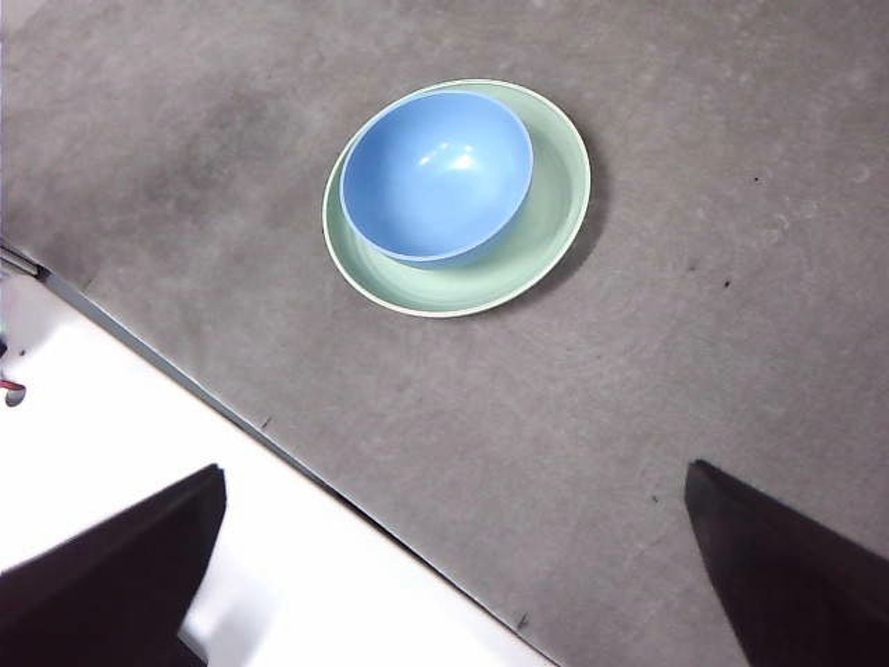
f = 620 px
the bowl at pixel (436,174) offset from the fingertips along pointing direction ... 38.2 centimetres
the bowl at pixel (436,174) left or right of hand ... left
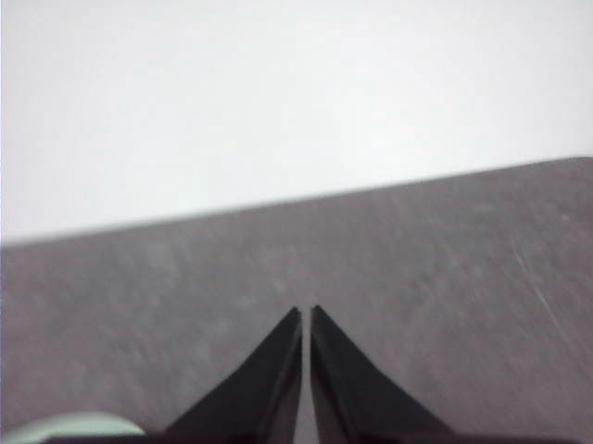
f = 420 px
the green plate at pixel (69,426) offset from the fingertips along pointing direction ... 14.1 centimetres
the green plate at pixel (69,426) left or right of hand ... left
